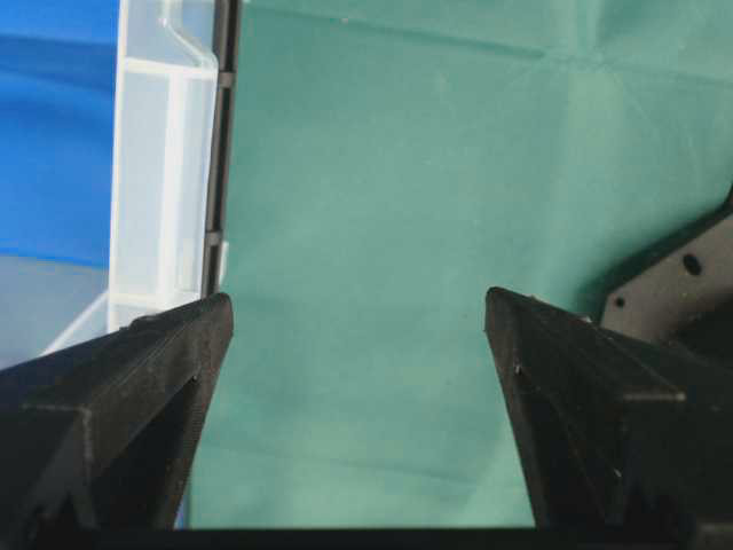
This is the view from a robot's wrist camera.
What depth would a depth sensor at the camera report for the point at (312,189)? In m, please.
Answer: 0.38
At what distance from the camera does the point at (305,201) appear? In m, please.
Answer: 0.39
Roughly how much farther back than the point at (198,281) is the point at (95,205)? In m, please.
Answer: 0.12
